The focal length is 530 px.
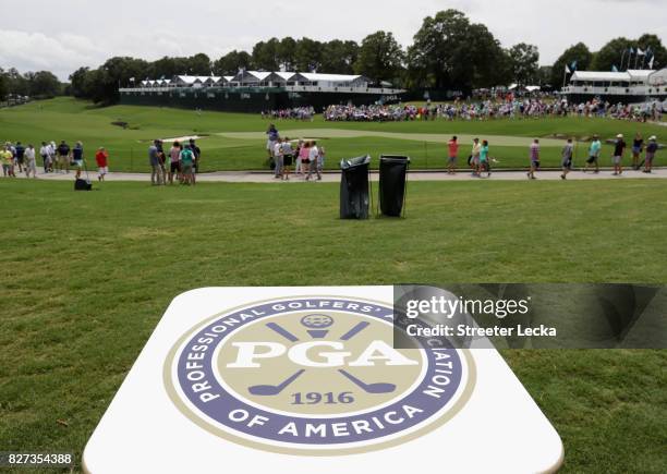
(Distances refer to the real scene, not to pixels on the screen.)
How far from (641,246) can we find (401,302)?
5.44 m

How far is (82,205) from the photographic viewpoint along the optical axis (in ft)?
43.8

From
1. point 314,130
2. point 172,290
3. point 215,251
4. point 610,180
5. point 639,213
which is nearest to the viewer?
point 172,290

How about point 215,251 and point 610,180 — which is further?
point 610,180

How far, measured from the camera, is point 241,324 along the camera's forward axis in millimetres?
4219

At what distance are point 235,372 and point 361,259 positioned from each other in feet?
13.7

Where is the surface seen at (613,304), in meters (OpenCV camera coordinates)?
(2.88, 0.70, 5.50)

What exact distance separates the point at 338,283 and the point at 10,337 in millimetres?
3356

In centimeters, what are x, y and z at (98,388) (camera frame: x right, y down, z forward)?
(-178, 115, 404)

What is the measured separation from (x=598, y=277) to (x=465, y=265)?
1606 millimetres

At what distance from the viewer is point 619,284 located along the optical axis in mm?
6207

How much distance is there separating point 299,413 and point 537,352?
256 cm

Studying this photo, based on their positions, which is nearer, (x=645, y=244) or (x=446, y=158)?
(x=645, y=244)

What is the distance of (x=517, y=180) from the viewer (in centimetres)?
2214

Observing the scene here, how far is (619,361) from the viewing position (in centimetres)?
446

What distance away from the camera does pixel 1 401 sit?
3896mm

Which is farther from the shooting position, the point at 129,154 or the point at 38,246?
the point at 129,154

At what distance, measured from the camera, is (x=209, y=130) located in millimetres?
57562

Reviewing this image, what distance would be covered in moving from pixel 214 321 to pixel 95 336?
1418 mm

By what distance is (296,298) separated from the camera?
190 inches

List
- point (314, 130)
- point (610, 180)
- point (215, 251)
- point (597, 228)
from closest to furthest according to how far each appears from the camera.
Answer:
point (215, 251) < point (597, 228) < point (610, 180) < point (314, 130)

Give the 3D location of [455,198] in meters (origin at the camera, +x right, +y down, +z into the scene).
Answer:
(3.36, -1.05, 14.72)

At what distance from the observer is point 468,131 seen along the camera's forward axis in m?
49.0
